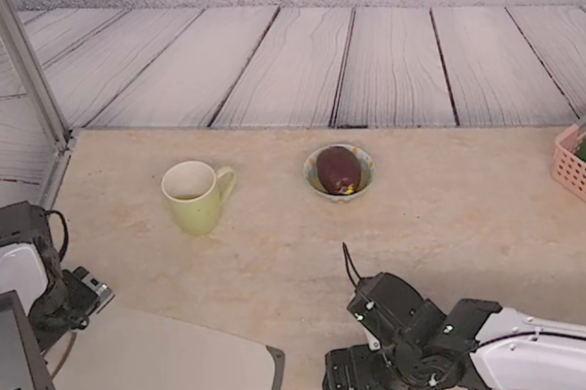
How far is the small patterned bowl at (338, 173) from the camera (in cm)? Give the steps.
True size ~ 11.6 cm
Edges: (304, 173), (373, 173)
Size in pixels = 373 - 304 = 69 px
Focal length ~ 670 px
Distance from the camera = focal length * true size / size in pixels = 670 * 11.6 / 69 = 112.6 cm
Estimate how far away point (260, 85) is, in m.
1.20
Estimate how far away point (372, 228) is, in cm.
109.8
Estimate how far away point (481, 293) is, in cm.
101.7
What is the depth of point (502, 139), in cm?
123.3
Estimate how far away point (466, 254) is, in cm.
106.8
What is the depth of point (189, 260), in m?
1.07
